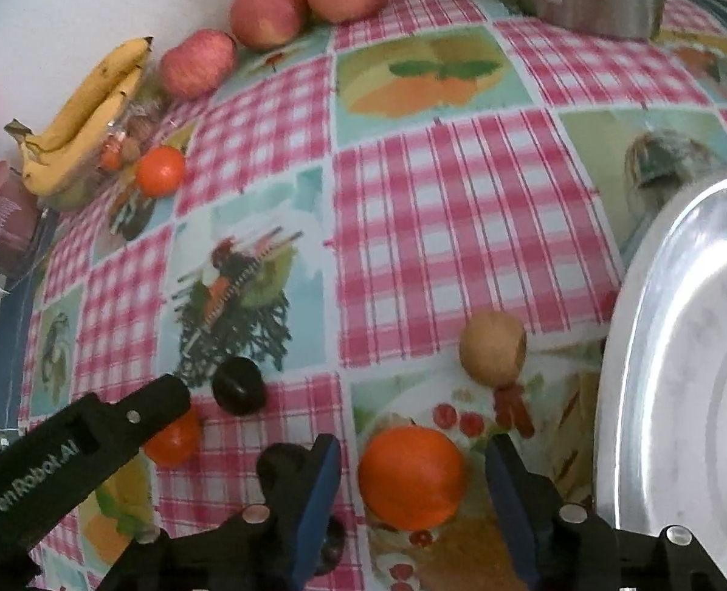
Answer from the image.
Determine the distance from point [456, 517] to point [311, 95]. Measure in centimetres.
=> 26.4 centimetres.
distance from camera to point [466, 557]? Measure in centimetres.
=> 10.9 centimetres.
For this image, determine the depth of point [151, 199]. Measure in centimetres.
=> 26.6 centimetres.
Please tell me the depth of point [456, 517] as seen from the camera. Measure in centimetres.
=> 11.7 centimetres.
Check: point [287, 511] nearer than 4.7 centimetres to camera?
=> No.
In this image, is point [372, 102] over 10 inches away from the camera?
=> No.
